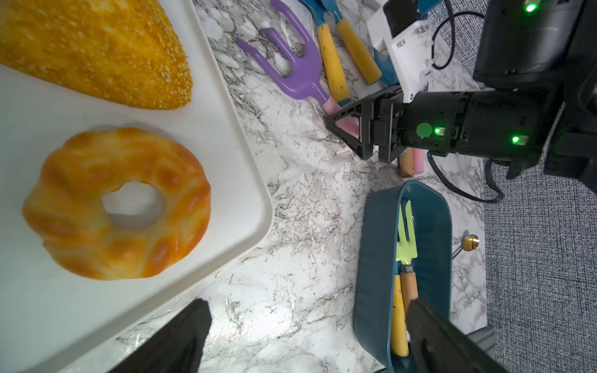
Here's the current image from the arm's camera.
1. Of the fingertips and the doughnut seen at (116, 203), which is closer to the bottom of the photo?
the fingertips
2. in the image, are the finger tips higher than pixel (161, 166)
no
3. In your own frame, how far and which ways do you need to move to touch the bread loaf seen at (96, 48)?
left 13.2 centimeters, up 10.3 centimeters and forward 9.3 centimeters
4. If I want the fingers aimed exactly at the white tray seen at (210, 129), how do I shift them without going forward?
left 9.1 centimeters and up 4.6 centimeters
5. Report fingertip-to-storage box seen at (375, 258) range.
approx. 21.1 centimeters
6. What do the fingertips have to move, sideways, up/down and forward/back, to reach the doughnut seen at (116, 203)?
left 14.4 centimeters, up 0.8 centimeters and forward 7.5 centimeters
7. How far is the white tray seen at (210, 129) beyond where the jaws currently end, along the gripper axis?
approx. 14.3 centimeters
